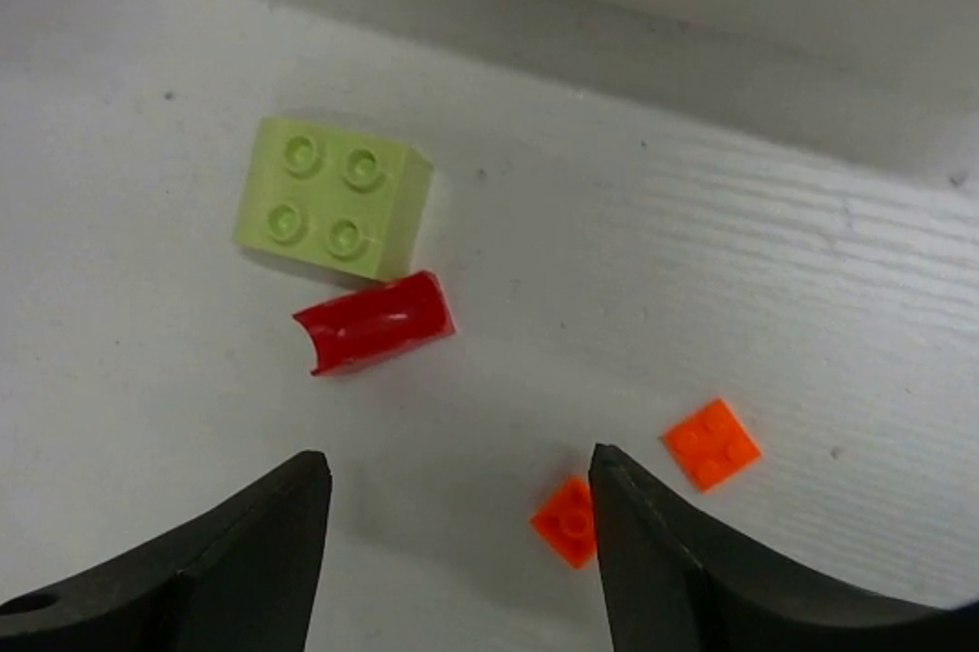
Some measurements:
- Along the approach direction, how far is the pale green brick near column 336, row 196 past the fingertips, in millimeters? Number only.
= 56
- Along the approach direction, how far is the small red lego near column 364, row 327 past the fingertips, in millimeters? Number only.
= 37
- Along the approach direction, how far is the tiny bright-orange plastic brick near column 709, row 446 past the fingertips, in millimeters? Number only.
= 11
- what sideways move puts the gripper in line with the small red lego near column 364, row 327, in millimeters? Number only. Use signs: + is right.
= -23
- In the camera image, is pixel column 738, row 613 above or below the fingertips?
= below
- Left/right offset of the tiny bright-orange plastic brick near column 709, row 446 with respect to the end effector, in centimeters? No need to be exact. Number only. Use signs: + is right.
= 6
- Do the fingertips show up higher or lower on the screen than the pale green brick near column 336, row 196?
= lower
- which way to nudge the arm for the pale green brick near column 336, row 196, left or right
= left
